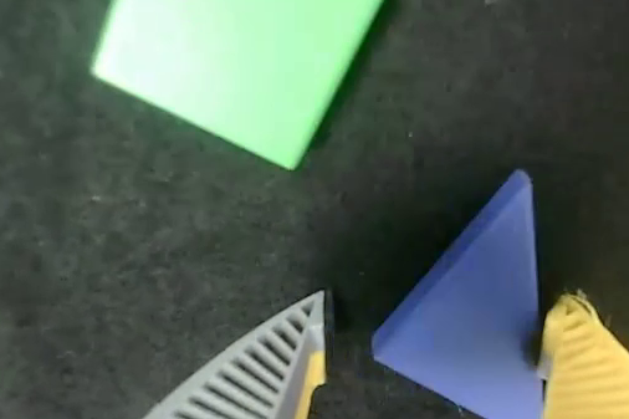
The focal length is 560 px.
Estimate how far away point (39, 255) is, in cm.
11.0
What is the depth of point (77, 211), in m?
0.106
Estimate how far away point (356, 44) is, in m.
0.084
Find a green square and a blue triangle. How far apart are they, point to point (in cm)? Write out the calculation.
Green square: at (234, 31), depth ≈ 8.3 cm
Blue triangle: at (458, 333), depth ≈ 11.0 cm
Offset across the image ≈ 6.2 cm
Depth offset = 11.0 - 8.3 = 2.7 cm
Distance = √(offset across the image² + depth offset²) = √(6.2² + 2.7²) = 6.8 cm
